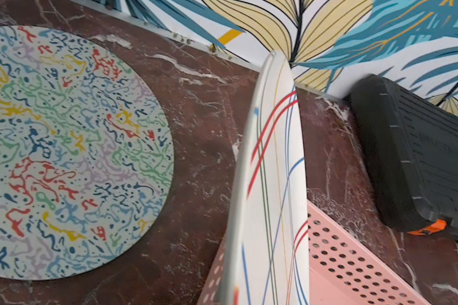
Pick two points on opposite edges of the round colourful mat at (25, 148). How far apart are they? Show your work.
True span ~ 24.9 cm
Endpoints: (17, 279), (34, 27)
Apparent span = sqrt((34 - 17)**2 + (279 - 27)**2) = 253 px
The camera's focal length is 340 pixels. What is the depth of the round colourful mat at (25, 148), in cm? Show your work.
Distance = focal length * true span / apparent span = 340 * 24.9 / 253 = 33.5 cm
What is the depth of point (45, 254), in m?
0.293
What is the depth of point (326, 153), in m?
0.586
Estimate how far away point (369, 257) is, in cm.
40.2
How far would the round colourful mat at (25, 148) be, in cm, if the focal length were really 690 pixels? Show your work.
Distance = focal length * true span / apparent span = 690 * 24.9 / 253 = 67.9 cm
